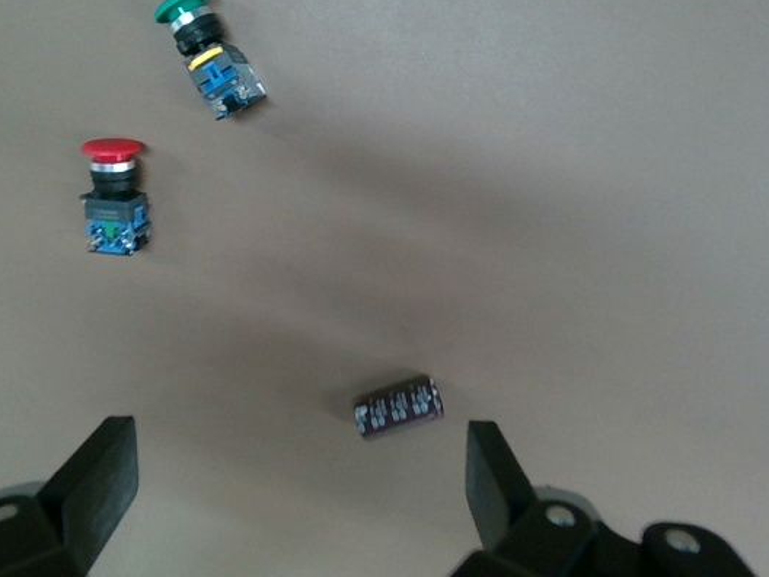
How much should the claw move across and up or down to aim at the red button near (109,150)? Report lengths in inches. left 5.6 and up 3.4
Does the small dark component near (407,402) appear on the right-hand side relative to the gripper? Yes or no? yes
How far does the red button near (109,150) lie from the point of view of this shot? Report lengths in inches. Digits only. 14.7
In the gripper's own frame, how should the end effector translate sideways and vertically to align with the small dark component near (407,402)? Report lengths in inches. right 2.3 and down 3.7
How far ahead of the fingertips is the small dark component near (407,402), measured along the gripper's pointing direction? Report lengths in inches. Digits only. 9.3
